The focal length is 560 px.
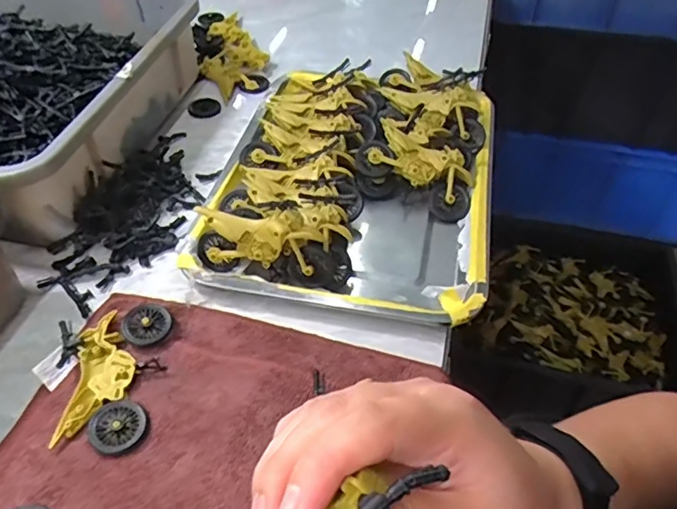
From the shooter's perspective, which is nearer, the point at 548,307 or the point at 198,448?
the point at 198,448

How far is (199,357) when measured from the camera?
16.62 inches

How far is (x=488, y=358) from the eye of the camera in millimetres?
1108

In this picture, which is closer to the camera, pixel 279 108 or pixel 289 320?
pixel 289 320

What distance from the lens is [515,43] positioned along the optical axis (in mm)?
1113

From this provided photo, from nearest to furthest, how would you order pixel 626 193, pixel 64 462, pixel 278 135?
1. pixel 64 462
2. pixel 278 135
3. pixel 626 193

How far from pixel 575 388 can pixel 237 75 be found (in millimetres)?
854

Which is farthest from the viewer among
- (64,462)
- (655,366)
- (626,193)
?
(626,193)

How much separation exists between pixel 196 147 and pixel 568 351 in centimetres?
85.8

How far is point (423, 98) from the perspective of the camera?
1.944 ft

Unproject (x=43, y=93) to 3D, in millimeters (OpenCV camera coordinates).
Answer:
(-307, -168, 582)

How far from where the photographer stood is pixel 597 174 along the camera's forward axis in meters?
1.237

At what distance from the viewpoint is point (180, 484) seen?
0.362 meters

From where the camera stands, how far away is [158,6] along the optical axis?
2.199 feet

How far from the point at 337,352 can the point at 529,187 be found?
3.371 ft

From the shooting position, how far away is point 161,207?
0.540m

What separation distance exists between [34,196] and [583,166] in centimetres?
110.5

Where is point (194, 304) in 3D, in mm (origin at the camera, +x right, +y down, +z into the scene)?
(-121, 42, 467)

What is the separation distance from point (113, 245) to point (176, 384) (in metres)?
0.164

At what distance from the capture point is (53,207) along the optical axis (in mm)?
486

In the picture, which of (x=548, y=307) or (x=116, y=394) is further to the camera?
(x=548, y=307)

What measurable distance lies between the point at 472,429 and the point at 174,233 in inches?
15.47

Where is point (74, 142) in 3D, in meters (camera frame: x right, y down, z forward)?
(-0.227, -0.096, 0.481)
